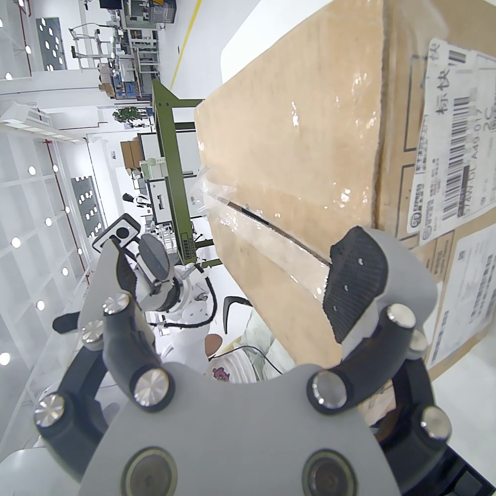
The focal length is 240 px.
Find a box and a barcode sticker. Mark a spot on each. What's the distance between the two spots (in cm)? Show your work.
Box: pixel (324, 138), depth ≈ 10.3 cm
Barcode sticker: pixel (481, 105), depth ≈ 9.1 cm
Offset across the image ≈ 6.7 cm
Depth offset = 10.3 - 9.1 = 1.2 cm
Total distance = sqrt(offset across the image^2 + depth offset^2) = sqrt(6.7^2 + 1.2^2) = 6.8 cm
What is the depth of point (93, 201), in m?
6.46
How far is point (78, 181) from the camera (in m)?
6.32
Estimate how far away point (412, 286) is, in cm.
7.5
